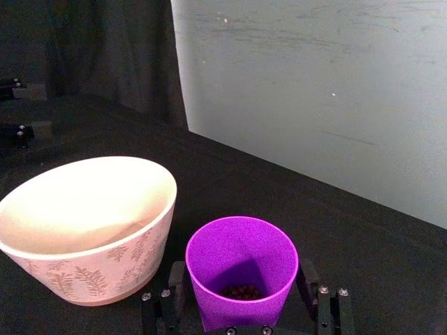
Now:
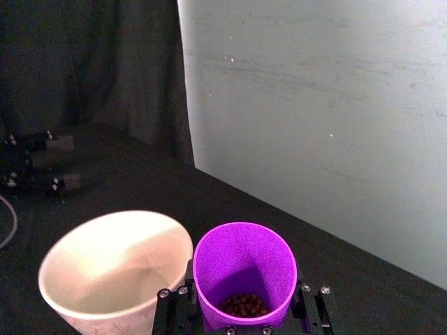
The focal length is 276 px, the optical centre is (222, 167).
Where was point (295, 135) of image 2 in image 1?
[295, 98]
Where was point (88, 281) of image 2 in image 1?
[61, 235]
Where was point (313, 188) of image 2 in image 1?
[315, 154]
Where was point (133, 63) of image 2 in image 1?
[119, 27]
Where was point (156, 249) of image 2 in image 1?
[140, 200]
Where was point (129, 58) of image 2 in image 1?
[115, 22]
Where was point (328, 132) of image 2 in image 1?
[330, 91]
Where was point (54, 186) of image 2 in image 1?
[20, 133]
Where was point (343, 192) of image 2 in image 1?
[347, 155]
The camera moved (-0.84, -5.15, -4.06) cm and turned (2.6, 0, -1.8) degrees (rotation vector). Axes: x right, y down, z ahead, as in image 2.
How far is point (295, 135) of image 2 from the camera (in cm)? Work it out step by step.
In image 1: (295, 98)
Lens distortion: small
Without the rotation = (295, 98) rotated by (-2.6, 0, 1.8) degrees = (296, 113)
Shift in y = 113 - 135 = -22 px
Pixels from centre = 113 - 167 = -54 px
Depth = (focal length * move down - pixels from centre * move ahead) / shift = (276 * (-5.15) - (-54) * (-4.06)) / (-22) = (-1421.4 - 219.24) / (-22) = -1640.64 / (-22) = 74.6 cm
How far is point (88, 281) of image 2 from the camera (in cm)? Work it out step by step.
In image 1: (61, 235)
Lens distortion: small
Without the rotation = (61, 235) rotated by (-2.6, 0, 1.8) degrees = (57, 243)
Shift in y = 243 - 281 = -38 px
Pixels from centre = 243 - 167 = 76 px
Depth = (focal length * move down - pixels from centre * move ahead) / shift = (276 * (-5.15) - 76 * (-4.06)) / (-38) = (-1421.4 - (-308.56)) / (-38) = -1112.84 / (-38) = 29.3 cm
